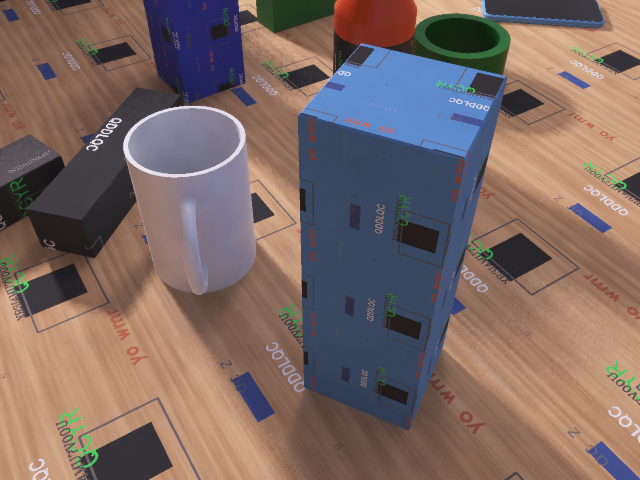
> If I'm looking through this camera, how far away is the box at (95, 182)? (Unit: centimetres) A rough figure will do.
49 cm
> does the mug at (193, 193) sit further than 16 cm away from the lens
Yep
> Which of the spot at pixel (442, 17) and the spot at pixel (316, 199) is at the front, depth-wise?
The spot at pixel (316, 199)
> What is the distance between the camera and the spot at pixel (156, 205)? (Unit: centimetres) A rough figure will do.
41 cm
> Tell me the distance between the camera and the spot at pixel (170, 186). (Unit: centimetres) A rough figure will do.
39 cm
